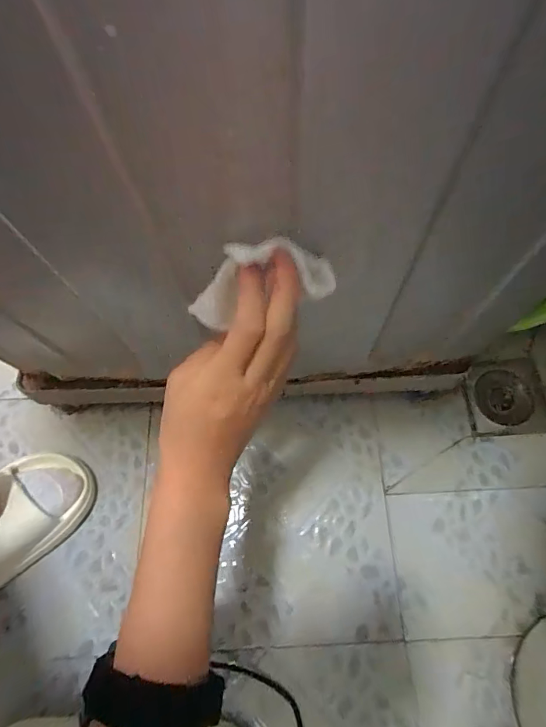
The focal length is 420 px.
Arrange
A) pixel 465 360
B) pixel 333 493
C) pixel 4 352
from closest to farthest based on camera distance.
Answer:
pixel 4 352 < pixel 465 360 < pixel 333 493

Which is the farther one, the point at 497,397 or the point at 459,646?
the point at 497,397

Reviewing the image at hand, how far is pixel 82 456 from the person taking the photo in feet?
1.85

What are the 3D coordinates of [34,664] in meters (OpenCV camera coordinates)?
(-0.267, 0.337, 0.486)

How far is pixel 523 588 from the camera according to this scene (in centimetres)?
48.3

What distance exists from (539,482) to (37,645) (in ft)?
2.07

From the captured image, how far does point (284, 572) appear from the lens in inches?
19.87

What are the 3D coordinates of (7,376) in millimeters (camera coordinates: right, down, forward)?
(-377, 18, 608)

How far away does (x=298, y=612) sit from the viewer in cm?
48.6

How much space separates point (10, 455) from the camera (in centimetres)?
57.4

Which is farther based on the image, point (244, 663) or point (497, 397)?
point (497, 397)

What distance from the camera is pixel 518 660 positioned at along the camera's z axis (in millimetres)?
431

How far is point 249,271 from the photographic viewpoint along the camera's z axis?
0.24 metres

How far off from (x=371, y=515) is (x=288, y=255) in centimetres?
39.0

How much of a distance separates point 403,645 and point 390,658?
0.062ft

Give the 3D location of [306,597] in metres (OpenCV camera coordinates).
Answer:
(0.040, 0.270, 0.491)

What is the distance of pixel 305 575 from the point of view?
50.1 cm

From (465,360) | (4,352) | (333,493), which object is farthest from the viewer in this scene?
(333,493)

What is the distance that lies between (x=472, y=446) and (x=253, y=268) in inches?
17.47

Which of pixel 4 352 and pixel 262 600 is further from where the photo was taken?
pixel 262 600

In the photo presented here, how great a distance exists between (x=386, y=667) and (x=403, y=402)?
0.30 m

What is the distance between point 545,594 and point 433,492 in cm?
15.7

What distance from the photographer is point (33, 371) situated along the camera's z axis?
481mm
